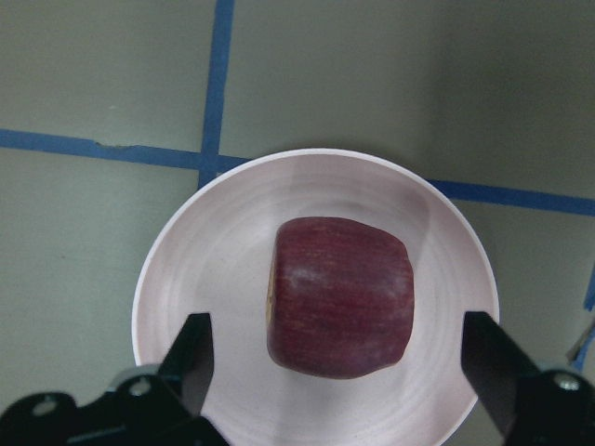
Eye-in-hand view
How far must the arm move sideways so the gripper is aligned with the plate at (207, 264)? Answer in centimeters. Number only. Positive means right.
-6.8

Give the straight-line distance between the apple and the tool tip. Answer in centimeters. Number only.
1.7

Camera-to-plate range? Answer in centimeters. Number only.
24.3

